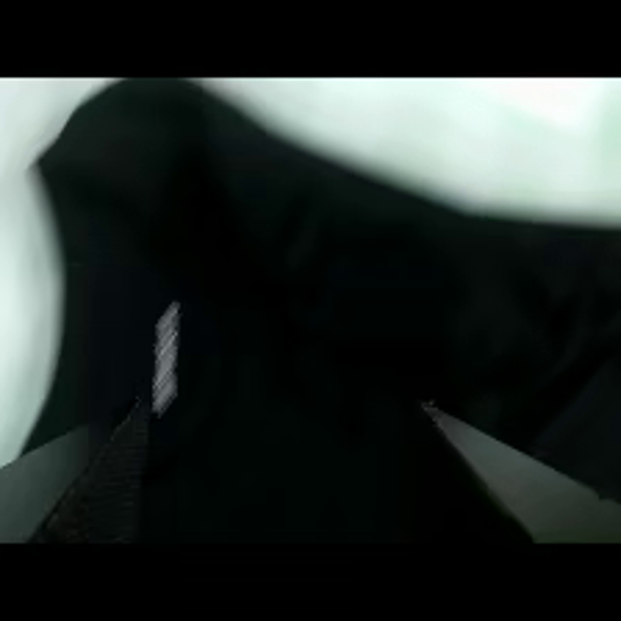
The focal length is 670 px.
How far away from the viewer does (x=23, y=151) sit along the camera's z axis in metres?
0.26
